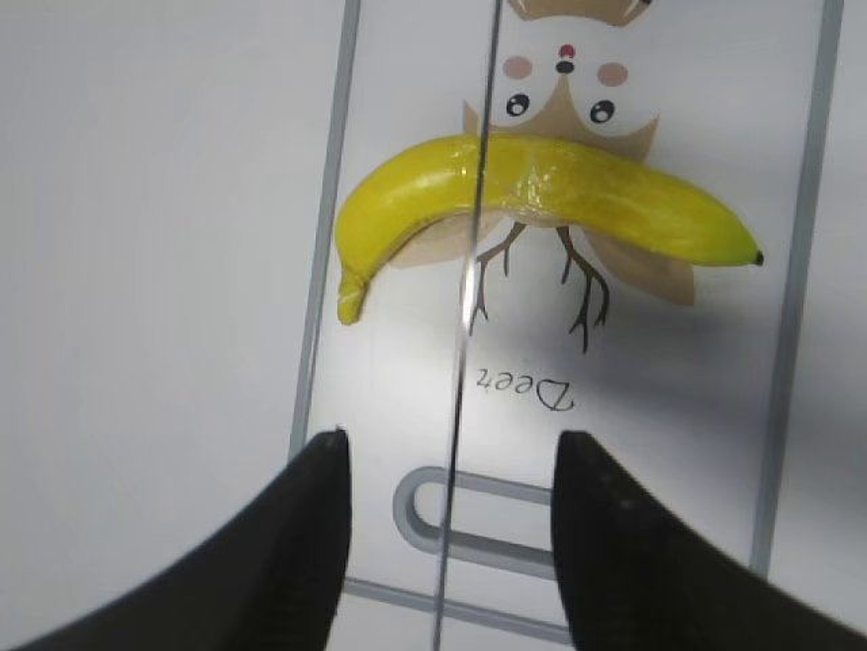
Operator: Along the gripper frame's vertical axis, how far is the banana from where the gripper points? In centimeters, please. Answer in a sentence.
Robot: In the wrist view, the vertical jog that puts the tool tip in line with the banana is 2.5 cm up.
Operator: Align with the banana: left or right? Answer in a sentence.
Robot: To bring the tool in line with the banana, nudge it right.
